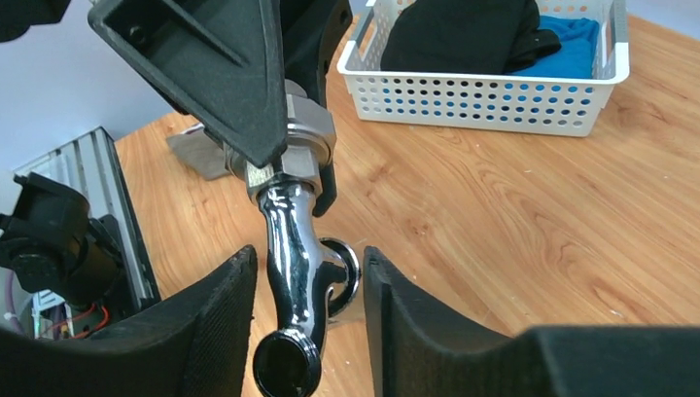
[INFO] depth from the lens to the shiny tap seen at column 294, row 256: 12.7 centimetres
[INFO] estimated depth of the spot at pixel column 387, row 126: 54.1 centimetres
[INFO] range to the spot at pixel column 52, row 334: 43.7 centimetres
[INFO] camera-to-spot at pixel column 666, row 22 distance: 56.5 centimetres
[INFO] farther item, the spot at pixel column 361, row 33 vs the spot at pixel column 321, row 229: The spot at pixel column 361, row 33
